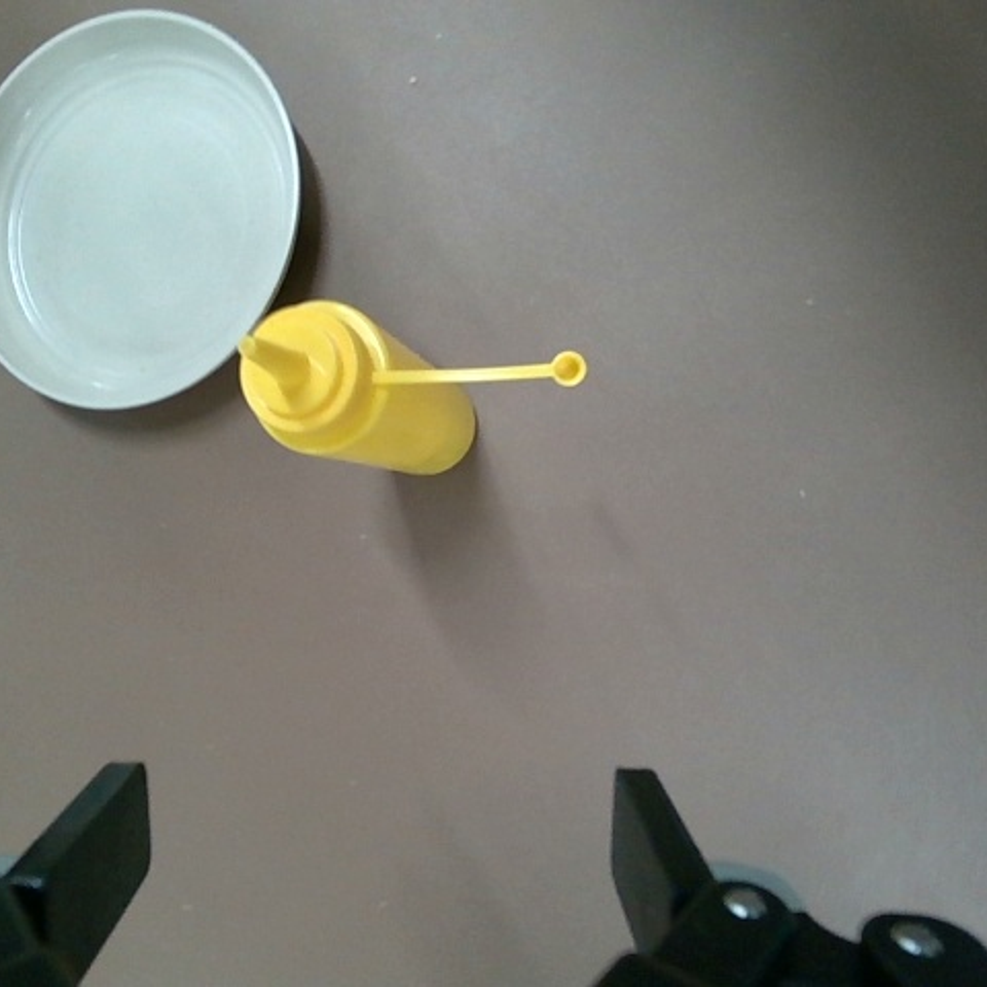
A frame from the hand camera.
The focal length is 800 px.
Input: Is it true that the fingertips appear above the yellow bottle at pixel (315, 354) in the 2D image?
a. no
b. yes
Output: a. no
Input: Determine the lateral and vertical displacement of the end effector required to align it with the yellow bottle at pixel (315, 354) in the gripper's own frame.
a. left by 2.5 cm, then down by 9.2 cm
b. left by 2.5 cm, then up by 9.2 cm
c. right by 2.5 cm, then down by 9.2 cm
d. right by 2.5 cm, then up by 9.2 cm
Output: b. left by 2.5 cm, then up by 9.2 cm
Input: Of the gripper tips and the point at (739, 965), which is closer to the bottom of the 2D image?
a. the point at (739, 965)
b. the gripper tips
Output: a. the point at (739, 965)
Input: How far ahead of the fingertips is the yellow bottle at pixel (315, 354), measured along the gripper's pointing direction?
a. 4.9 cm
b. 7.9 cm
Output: b. 7.9 cm
